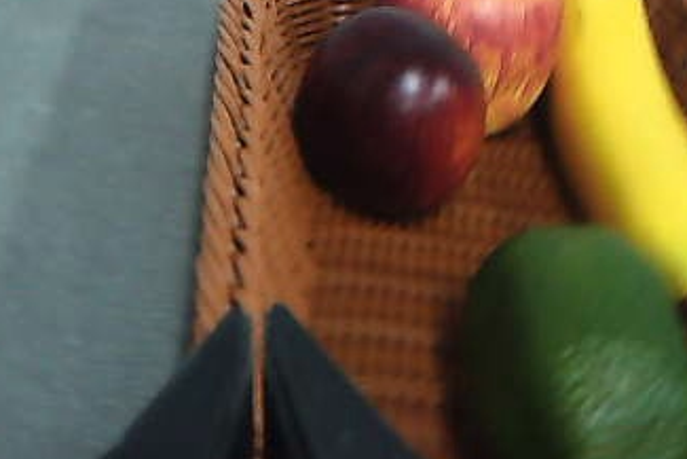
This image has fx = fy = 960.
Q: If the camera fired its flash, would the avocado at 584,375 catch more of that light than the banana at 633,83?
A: Yes.
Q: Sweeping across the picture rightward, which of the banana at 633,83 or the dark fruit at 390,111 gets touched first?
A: The dark fruit.
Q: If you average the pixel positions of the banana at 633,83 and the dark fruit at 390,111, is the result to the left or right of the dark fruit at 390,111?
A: Right.
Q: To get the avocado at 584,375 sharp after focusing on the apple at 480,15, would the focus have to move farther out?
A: No.
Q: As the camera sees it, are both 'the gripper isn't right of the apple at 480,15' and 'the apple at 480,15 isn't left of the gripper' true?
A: Yes.
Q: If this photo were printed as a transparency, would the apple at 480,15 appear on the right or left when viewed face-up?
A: Right.
